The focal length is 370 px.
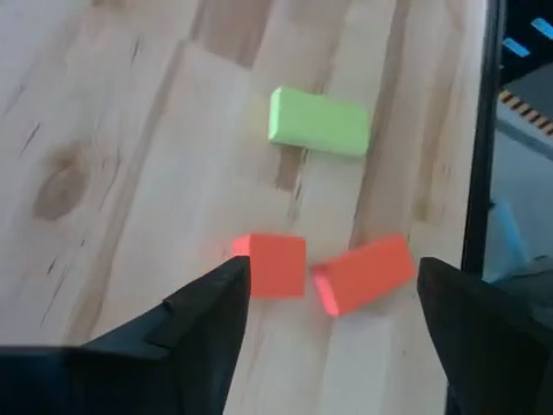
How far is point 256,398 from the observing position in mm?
193

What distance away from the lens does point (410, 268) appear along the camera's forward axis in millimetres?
221

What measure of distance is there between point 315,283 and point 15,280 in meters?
0.14

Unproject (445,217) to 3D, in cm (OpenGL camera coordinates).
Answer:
(12.1, -0.7, -25.8)

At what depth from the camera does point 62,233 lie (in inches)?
6.96

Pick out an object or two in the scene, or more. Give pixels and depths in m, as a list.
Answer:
- short bar (365,273): 0.209 m
- yellow-green bar (320,121): 0.220 m

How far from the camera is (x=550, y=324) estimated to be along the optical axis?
0.206 feet

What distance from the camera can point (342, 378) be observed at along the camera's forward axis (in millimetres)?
211

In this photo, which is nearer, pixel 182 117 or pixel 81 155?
pixel 81 155

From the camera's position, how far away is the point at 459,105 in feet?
0.93

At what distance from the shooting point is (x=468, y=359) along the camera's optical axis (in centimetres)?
7.7

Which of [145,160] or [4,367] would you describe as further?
[145,160]

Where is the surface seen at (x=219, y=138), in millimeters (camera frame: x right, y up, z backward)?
(-31, 38, -211)

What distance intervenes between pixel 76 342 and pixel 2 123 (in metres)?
0.10

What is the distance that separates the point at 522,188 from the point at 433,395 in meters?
1.65

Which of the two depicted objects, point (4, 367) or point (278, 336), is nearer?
point (4, 367)

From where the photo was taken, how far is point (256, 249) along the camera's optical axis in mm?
176

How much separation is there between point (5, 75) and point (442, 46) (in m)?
0.29
